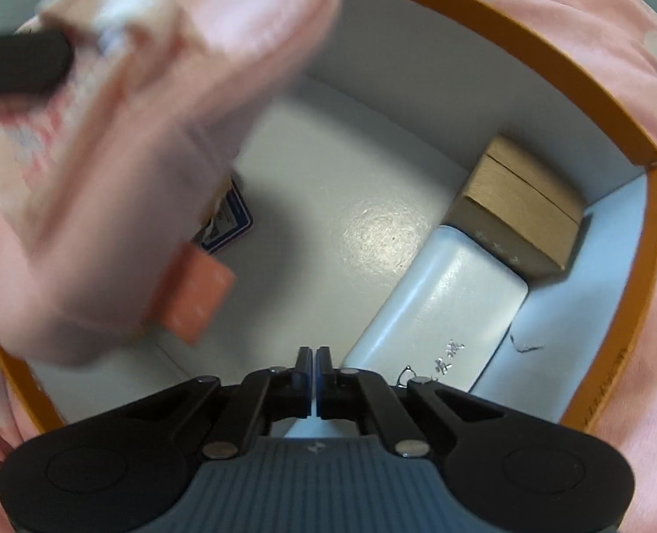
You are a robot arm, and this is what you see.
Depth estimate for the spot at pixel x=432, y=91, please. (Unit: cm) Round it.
15 cm.

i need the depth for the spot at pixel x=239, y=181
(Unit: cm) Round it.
19 cm.

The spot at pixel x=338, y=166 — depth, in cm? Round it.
19 cm.

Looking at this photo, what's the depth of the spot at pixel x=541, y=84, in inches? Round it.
4 in.

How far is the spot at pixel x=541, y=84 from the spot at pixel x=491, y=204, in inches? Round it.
2 in.

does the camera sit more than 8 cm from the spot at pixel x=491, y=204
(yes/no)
Yes.

